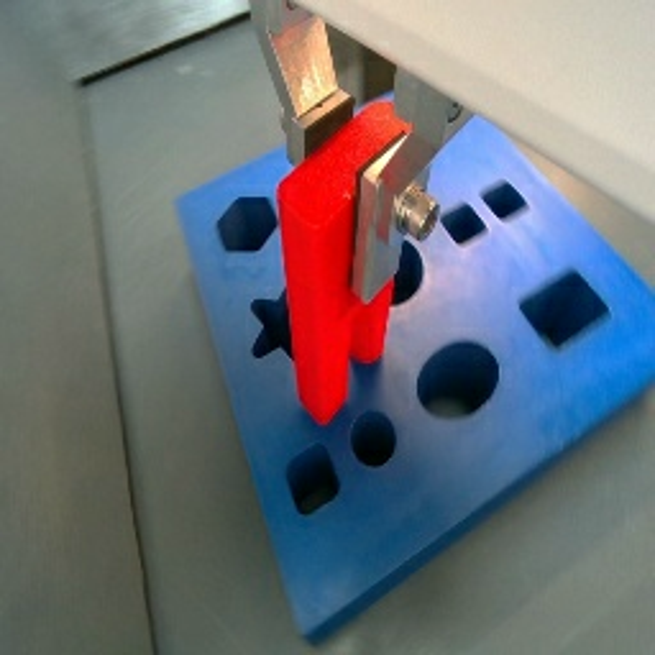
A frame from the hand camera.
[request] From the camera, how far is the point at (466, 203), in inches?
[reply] 10.2
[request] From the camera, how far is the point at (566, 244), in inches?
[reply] 9.4
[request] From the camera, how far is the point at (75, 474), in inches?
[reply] 8.7
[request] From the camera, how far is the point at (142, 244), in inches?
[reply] 13.3
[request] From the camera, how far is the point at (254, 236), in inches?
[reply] 11.8
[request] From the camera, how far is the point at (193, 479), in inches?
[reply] 9.7
